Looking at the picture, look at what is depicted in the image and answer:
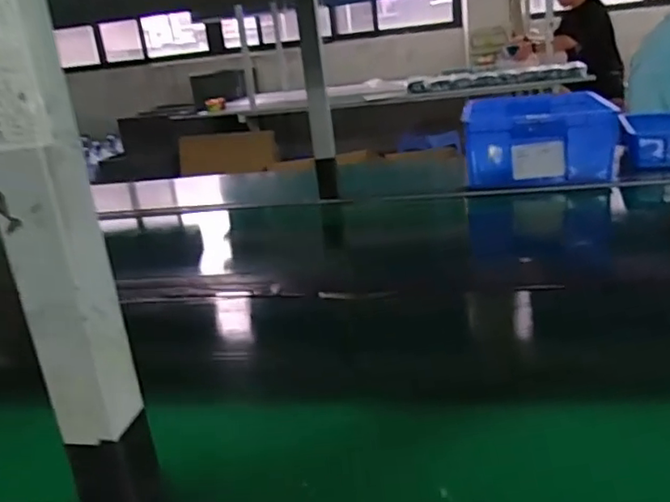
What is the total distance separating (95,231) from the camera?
0.381m

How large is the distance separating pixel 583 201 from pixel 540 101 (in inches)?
17.00

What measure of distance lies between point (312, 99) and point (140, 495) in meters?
0.938

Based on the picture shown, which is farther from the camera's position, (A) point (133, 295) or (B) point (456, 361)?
(B) point (456, 361)

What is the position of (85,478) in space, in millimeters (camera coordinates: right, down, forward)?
(-174, 158, 414)

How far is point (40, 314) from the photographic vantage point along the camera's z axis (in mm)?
366

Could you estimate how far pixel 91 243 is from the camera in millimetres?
375

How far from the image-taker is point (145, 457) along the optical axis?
432mm

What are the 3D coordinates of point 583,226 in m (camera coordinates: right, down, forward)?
(0.536, -0.053, 1.283)

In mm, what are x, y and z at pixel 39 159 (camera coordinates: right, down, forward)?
(-165, -51, 333)

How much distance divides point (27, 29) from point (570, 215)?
3.813ft

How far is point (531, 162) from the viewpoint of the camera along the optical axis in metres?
1.232

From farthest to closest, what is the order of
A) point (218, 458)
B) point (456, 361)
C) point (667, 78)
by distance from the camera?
1. point (667, 78)
2. point (456, 361)
3. point (218, 458)

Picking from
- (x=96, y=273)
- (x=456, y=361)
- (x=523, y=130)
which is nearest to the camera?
(x=96, y=273)

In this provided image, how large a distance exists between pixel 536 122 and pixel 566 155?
0.335ft

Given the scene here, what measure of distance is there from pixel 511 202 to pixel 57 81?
1.134m

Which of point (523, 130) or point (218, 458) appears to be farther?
point (523, 130)

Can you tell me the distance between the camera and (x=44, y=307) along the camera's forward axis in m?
0.363

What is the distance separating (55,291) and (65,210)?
5.0 cm

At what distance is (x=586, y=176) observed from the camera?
1.250 metres

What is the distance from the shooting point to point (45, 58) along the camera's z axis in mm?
336

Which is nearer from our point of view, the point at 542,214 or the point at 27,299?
the point at 27,299

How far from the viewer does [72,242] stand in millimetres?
355
